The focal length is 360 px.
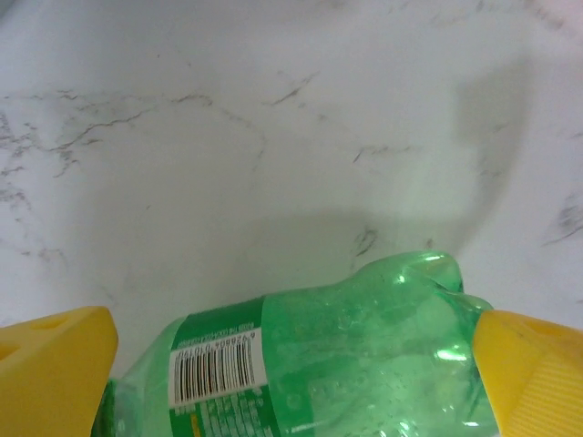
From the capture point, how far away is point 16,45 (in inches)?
6.31

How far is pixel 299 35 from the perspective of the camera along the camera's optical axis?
5.97 inches

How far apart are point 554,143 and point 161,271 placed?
0.177m

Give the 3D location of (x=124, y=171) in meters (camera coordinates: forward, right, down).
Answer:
(0.159, -0.074, -0.020)

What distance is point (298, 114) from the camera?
153mm

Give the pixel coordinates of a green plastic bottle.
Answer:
(319, 355)

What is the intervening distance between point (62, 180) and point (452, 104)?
17.5cm

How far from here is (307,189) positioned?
15.4cm

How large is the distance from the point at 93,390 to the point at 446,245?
13.5 centimetres

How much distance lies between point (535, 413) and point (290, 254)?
101 millimetres

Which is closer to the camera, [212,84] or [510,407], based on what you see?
[510,407]

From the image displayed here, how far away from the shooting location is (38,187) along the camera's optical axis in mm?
162

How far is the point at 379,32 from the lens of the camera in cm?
14.9

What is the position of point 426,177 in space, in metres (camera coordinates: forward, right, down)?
(0.151, 0.058, -0.017)

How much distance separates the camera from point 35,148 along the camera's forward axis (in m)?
0.162

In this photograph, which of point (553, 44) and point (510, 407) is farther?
point (553, 44)

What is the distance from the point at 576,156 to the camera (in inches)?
5.76
